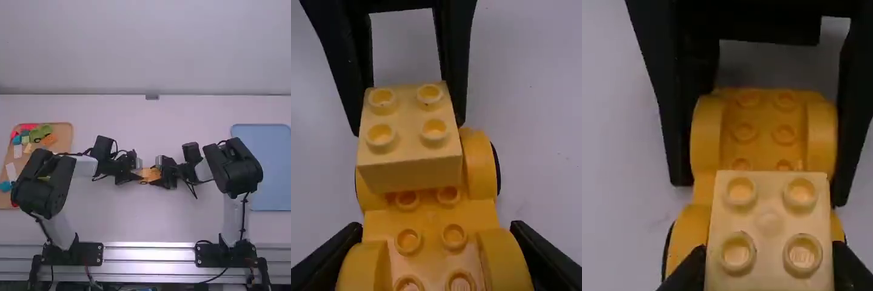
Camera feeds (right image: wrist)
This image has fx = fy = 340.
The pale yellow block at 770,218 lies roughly 0.015 m from the fingertips.
